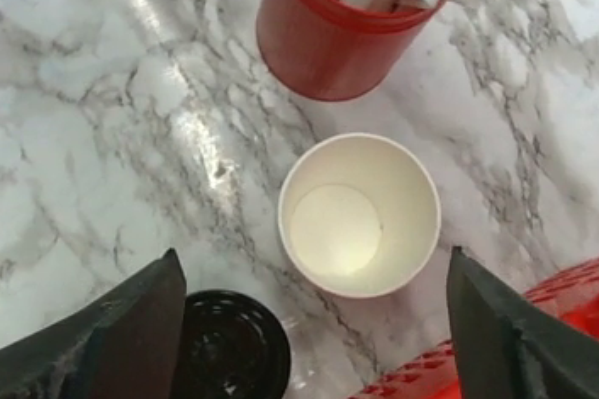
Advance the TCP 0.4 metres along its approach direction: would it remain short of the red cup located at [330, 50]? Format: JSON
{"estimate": false}
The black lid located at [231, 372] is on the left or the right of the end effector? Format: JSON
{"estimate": "left"}
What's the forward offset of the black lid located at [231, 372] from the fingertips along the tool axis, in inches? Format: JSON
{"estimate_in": 3.9}
